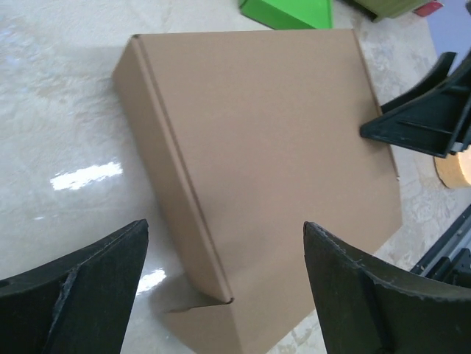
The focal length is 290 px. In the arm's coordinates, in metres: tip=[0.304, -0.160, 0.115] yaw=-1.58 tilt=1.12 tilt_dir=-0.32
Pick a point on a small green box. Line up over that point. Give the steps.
Small green box: at (277, 14)
Going straight down, the gripper lands at: (177, 228)
Gap right in the picture ≈ 0.108 m
Gap up in the picture ≈ 0.234 m
Picture right, in the arm's axes = (cos(yaw), sin(yaw)) = (cos(-1.58), sin(-1.58)) = (-0.009, -1.000)
Picture up, in the arm's axes = (-sin(yaw), cos(yaw)) = (1.000, -0.009)
Move = gap right × picture right + gap up × picture up = 0.108 × (-0.009, -1.000) + 0.234 × (1.000, -0.009) = (0.233, -0.110) m
Target = tip + move = (0.304, -0.160) + (0.233, -0.110) = (0.537, -0.270) m
Length of the move = √(0.233² + (-0.110)²) = 0.258 m
Already lined up (within 0.02 m)? 0.258 ≥ 0.02, so no
